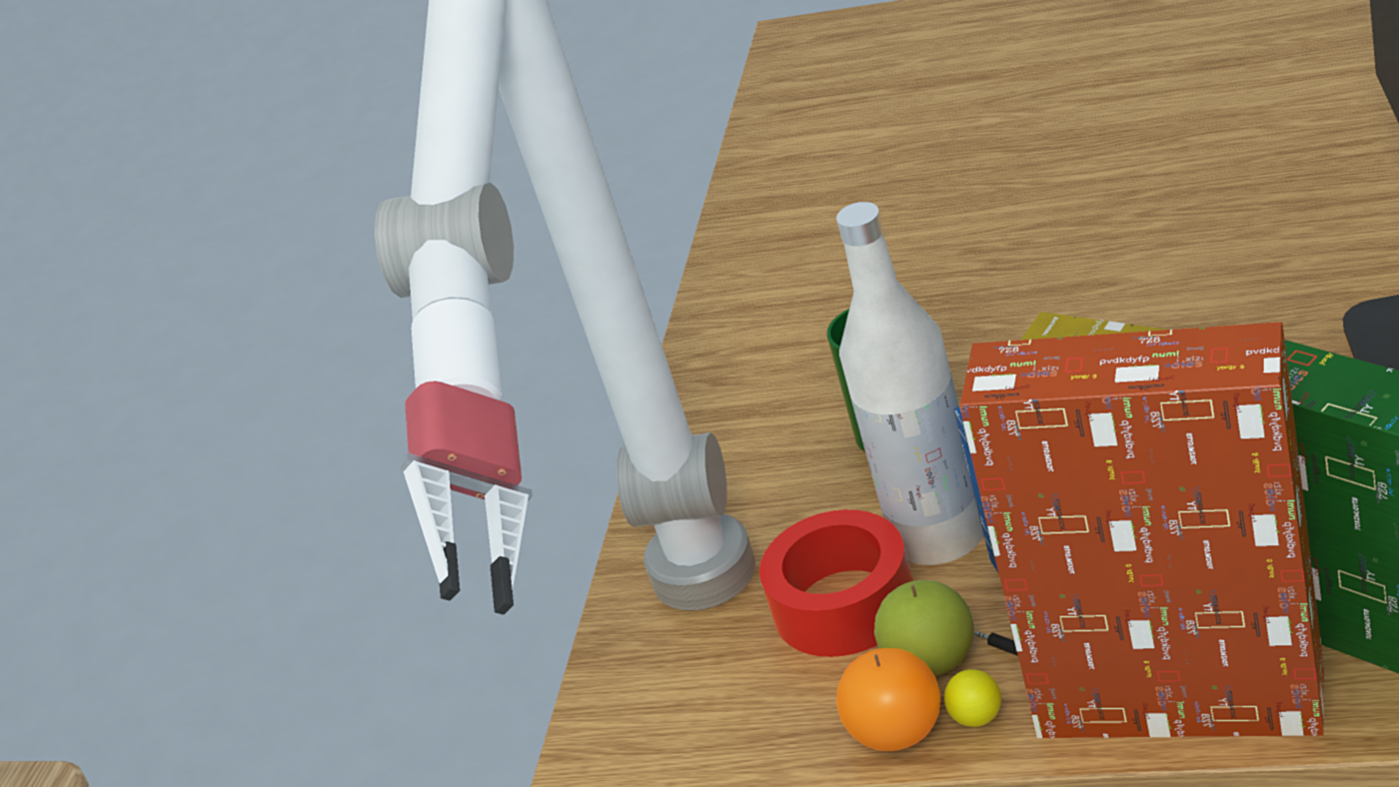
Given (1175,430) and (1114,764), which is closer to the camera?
(1175,430)

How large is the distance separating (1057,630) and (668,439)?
341 millimetres

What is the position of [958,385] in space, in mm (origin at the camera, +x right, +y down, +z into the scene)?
(219, -7, 1841)

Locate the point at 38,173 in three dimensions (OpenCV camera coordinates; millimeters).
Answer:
(-1454, -485, 4789)

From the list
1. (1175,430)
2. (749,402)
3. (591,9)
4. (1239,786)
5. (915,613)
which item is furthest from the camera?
(591,9)

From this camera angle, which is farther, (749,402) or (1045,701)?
(749,402)

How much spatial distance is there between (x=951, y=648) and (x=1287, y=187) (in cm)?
64.7

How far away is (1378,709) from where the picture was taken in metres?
1.45

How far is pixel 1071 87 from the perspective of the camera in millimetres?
2177

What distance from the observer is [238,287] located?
4164 millimetres

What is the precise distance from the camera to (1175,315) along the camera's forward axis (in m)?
1.84

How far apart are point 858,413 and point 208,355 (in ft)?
8.51

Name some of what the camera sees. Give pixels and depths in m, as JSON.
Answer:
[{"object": "bottle", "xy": [904, 401], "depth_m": 1.578}, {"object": "ball", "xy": [972, 698], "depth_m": 1.503}]

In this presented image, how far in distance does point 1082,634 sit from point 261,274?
2984 mm

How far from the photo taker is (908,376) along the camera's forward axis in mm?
1566

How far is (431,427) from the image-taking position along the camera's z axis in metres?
1.26

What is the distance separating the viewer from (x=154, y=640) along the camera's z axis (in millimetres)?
3361

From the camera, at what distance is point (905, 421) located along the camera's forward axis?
1.59m
